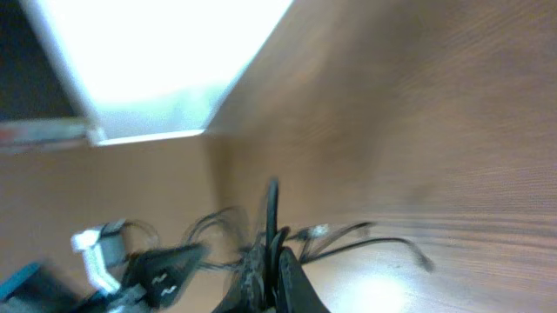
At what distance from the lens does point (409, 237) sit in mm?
348

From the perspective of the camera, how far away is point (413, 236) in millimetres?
341

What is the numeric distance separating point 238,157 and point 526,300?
2.239ft

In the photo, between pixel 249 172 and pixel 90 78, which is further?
pixel 249 172

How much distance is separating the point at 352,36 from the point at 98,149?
988 millimetres

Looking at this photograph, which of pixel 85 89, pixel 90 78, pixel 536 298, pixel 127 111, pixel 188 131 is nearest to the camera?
pixel 536 298

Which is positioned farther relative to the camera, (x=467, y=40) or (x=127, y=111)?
(x=127, y=111)

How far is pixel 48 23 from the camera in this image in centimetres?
44.8

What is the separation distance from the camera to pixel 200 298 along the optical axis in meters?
1.031

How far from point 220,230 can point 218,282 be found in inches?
7.49

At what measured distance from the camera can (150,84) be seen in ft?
2.320

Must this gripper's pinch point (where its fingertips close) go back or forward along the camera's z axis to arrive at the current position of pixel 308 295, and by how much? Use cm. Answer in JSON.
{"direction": "back", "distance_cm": 3.3}

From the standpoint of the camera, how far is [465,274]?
0.292 meters

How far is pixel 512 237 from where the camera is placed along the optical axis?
251mm

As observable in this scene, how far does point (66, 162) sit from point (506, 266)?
1.178 meters

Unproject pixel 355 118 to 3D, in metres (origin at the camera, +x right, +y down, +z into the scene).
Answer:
(0.113, -0.053, 0.403)

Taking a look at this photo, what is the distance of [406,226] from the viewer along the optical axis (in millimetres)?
348

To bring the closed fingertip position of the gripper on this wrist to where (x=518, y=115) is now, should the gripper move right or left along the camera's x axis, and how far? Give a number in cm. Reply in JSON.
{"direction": "right", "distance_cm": 20.5}

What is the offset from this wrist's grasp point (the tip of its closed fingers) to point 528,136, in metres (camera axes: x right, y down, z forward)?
(0.210, -0.050, 0.137)

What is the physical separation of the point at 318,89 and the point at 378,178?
0.181 meters

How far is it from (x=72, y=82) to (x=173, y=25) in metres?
0.301

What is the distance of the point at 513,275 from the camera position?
0.254 m

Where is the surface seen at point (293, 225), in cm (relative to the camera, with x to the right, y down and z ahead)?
(3.7, 14.8, 59.8)

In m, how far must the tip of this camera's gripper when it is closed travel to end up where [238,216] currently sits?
0.839

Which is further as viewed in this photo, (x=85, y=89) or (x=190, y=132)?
(x=190, y=132)

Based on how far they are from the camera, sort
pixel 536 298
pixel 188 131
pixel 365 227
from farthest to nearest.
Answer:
pixel 188 131 → pixel 365 227 → pixel 536 298

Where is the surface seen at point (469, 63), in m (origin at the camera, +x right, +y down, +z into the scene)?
(0.182, -0.088, 0.264)
